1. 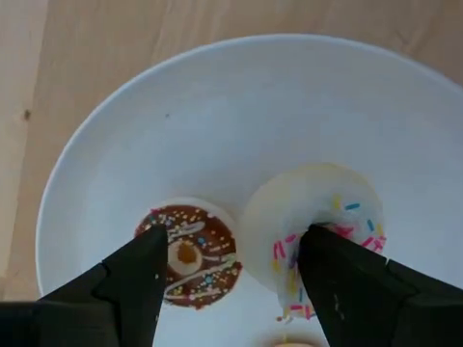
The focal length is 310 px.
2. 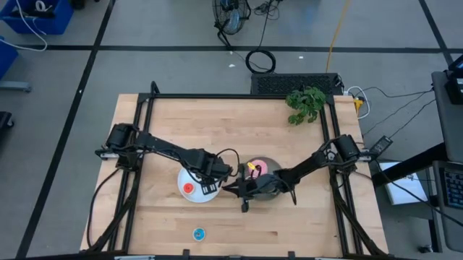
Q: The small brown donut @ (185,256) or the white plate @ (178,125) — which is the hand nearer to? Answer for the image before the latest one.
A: the small brown donut
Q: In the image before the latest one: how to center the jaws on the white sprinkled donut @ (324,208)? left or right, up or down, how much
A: right 3.0 cm, then up 1.1 cm
